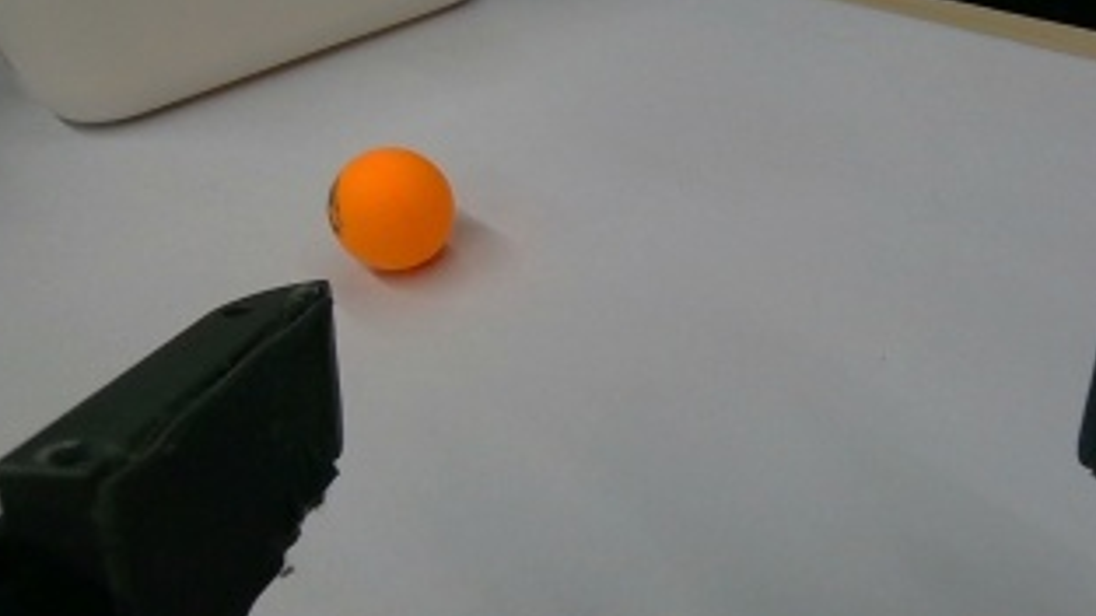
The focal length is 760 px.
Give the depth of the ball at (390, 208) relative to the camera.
About 0.235 m.
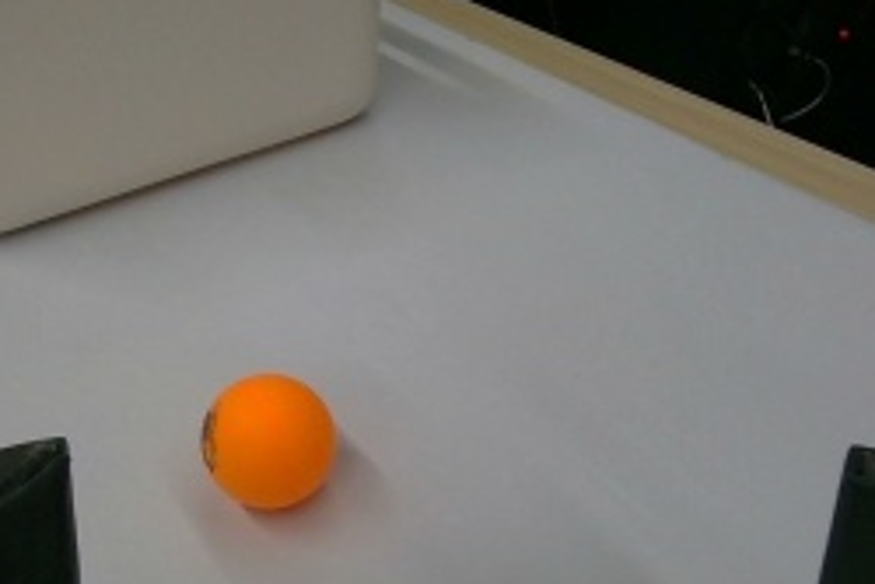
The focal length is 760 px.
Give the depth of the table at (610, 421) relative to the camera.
About 0.258 m.
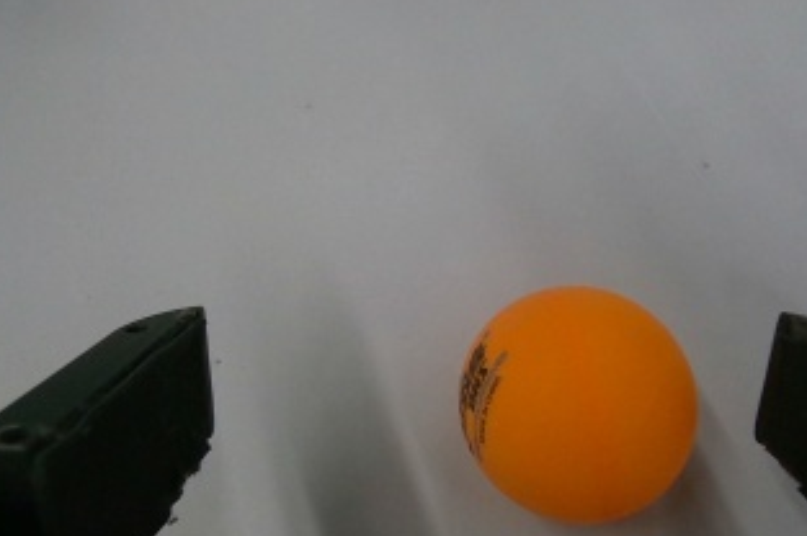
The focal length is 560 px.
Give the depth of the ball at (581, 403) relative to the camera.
About 0.081 m.
